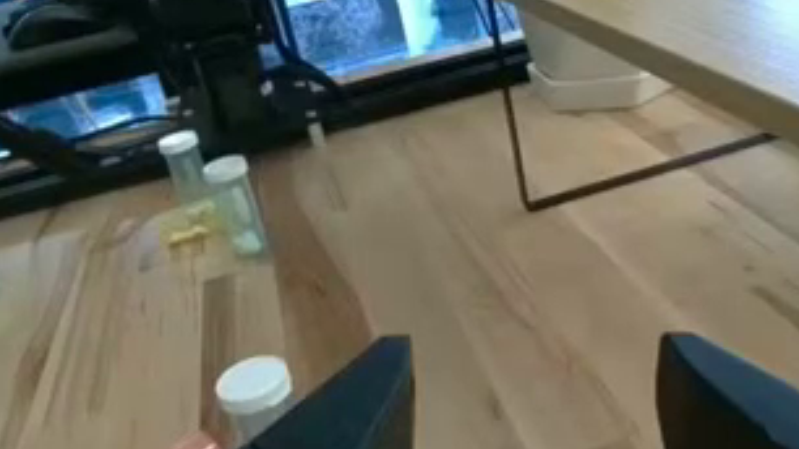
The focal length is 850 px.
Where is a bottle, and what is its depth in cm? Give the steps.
Location: (228, 170)
Endpoints: (222, 157), (246, 253)
Span in pixels = sqrt((246 - 222)^2 + (253 - 157)^2) = 99 px
Real span ≈ 6.4 cm
Depth = focal length * real span / span in pixels = 850 * 6.4 / 99 = 54.9 cm
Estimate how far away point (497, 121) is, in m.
0.68
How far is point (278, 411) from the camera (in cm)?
30.3
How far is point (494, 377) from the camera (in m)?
0.38
